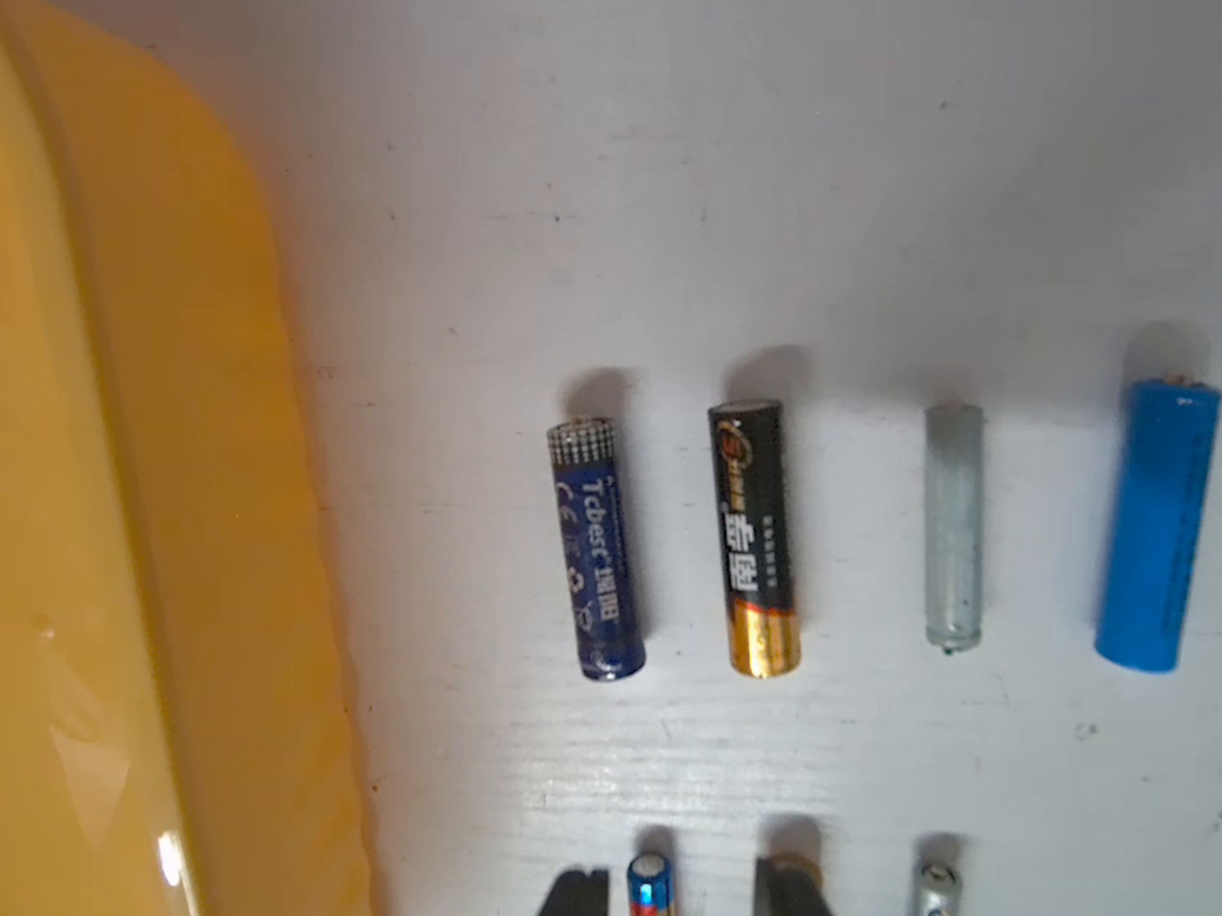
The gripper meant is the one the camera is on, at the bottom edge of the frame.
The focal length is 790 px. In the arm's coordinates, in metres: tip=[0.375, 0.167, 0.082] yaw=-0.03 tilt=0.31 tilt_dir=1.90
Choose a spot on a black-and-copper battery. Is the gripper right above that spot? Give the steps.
Black-and-copper battery: at (744, 426)
Where the gripper would land: (711, 659)
Error right in the picture: about 0.007 m
Error up in the picture: about 0.047 m
Picture right, in the arm's axes = (cos(yaw), sin(yaw)) = (cos(-0.03), sin(-0.03)) = (1.000, -0.030)
Picture up, in the arm's axes = (-sin(yaw), cos(yaw)) = (0.030, 1.000)
Move = error right * picture right + error up * picture up = 0.007 * (1.000, -0.030) + 0.047 * (0.030, 1.000) = (0.008, 0.047) m
Target = tip + move = (0.375, 0.167) + (0.008, 0.047) = (0.383, 0.214) m
Length of the move = sqrt(0.008^2 + 0.047^2) = 0.048 m
Lined up (within 0.02 m)? 0.048 >= 0.02, so no
